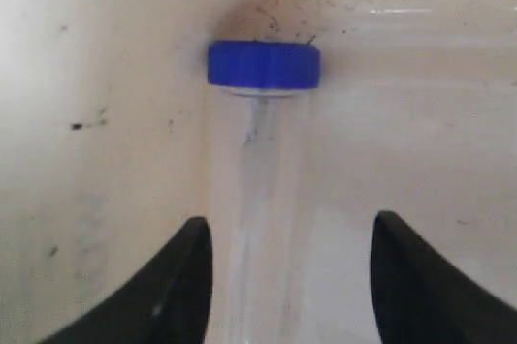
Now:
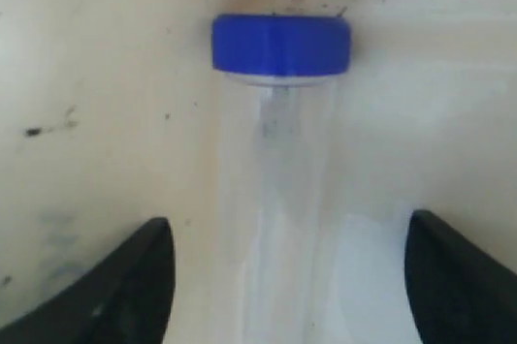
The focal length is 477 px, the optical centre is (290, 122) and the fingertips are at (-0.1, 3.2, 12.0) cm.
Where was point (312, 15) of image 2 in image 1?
[287, 41]
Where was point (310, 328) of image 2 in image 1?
[287, 311]
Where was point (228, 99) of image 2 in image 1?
[217, 109]
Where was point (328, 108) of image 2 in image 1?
[302, 117]
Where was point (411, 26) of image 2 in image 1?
[366, 52]
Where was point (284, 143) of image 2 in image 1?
[265, 147]
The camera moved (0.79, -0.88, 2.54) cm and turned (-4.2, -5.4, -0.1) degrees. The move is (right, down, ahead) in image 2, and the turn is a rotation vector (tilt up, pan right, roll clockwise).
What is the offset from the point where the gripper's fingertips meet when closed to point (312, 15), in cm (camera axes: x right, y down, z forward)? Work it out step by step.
Same point in image 1: (287, 41)
Lens distortion: small
With the camera's turn undone = (287, 41) rotated by (4.2, 5.4, 0.1) degrees = (333, 4)
Disparity in x = 333 − 312 = 21 px
Pixels from centre = 333 − 290 = 43 px
Depth = (focal length × move right − pixels from centre × move ahead) / disparity = (477 × 0.79 − 43 × 2.54) / 21 = (376.83 − 109.22) / 21 = 267.61 / 21 = 12.7 cm
Right of the camera = (x − centre x) × depth / focal length = (312 − 290) × 12.7 / 477 = 0.6 cm
Down from the camera = (y − centre y) × depth / focal length = (15 − 122) × 12.7 / 477 = -2.8 cm
From the fingertips = (right, down, depth) − fingertips = (0.6, -2.8, 12.7) − (-0.1, 3.2, 12.0) = (0.7, -6.0, 0.7) cm
Would closing now pinch that exact spot? no
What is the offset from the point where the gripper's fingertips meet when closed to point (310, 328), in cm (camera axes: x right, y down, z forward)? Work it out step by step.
Same point in image 1: (287, 311)
Lens distortion: small
With the camera's turn undone = (287, 311) rotated by (4.2, 5.4, 0.1) degrees = (331, 272)
Disparity in y = 272 − 328 = -56 px
Pixels from centre = 272 − 122 = 150 px
Depth = (focal length × move down − pixels from centre × move ahead) / disparity = (477 × (-0.88) − 150 × 2.54) / (-56) = (-419.76 − 381) / (-56) = -800.76 / (-56) = 14.3 cm
Right of the camera = (x − centre x) × depth / focal length = (310 − 290) × 14.3 / 477 = 0.6 cm
Down from the camera = (y − centre y) × depth / focal length = (328 − 122) × 14.3 / 477 = 6.2 cm
From the fingertips = (right, down, depth) − fingertips = (0.6, 6.2, 14.3) − (-0.1, 3.2, 12.0) = (0.7, 3.0, 2.3) cm
Would closing now pinch that exact spot? no
